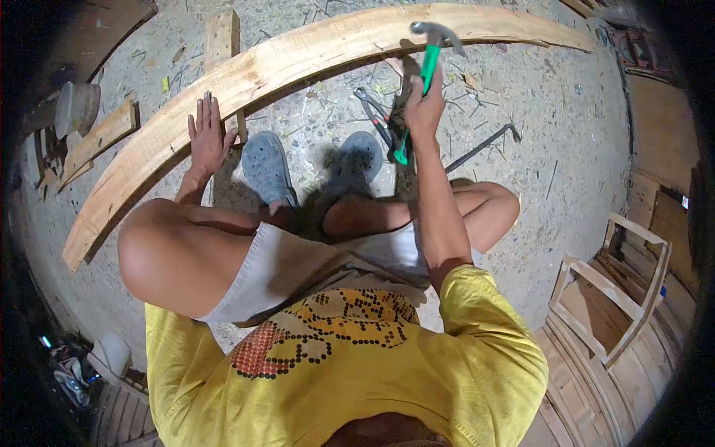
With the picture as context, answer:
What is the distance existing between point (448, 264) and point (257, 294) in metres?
0.302

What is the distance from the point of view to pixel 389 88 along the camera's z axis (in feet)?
1.779

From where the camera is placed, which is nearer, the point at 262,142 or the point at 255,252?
the point at 255,252

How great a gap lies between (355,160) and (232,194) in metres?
0.364

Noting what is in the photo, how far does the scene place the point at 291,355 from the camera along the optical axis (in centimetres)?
20.9

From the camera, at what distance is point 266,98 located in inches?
19.72

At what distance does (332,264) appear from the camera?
43.0 centimetres

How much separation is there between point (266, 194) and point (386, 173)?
1.081ft

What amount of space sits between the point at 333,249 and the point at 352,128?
32.7cm

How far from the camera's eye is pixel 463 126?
60.5 cm

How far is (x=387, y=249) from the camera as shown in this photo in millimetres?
470

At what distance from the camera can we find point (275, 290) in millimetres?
315

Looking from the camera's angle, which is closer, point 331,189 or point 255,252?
point 255,252

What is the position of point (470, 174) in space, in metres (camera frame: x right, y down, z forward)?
(0.367, -0.149, 0.669)

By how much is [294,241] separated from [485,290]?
1.021 feet

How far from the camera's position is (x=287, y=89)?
1.662ft

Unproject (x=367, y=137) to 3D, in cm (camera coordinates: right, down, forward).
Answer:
(2.4, -20.1, 53.2)

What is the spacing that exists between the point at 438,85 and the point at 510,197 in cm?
30.9

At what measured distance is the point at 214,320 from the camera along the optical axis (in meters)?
0.234

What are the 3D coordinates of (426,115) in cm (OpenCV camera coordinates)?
(12.8, -19.3, 37.8)
